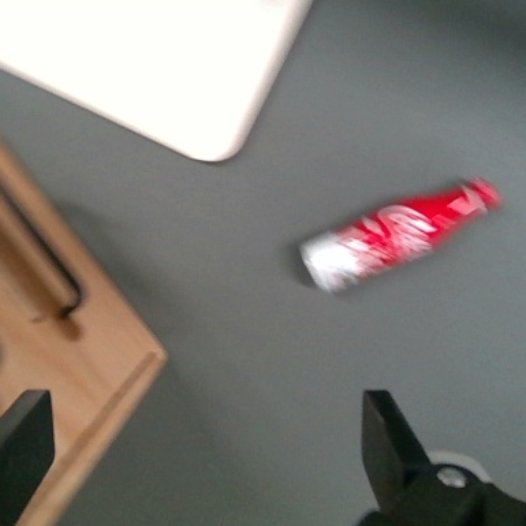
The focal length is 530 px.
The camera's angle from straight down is 13 deg.
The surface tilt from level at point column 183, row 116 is 1 deg.
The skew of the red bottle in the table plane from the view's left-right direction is 24 deg.
